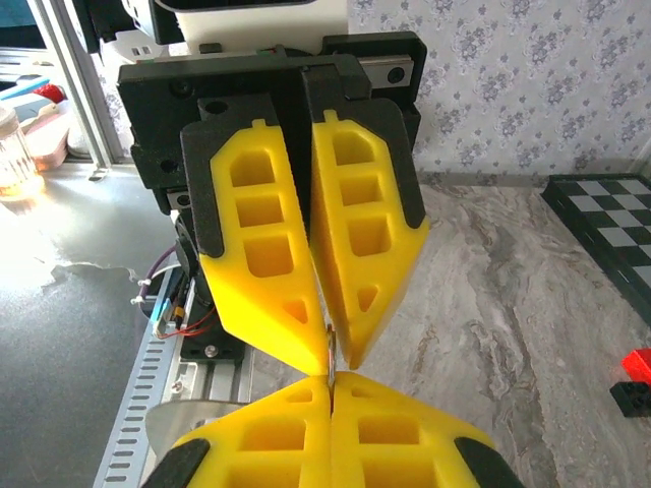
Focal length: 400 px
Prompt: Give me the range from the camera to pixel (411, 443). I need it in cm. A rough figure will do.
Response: 7

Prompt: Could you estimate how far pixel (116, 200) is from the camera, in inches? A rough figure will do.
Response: 25

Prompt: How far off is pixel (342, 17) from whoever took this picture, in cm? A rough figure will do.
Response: 12

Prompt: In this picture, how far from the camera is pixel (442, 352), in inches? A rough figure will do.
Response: 19

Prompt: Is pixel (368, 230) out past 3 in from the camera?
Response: Yes.

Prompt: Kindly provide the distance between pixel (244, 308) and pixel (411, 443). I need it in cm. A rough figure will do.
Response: 5

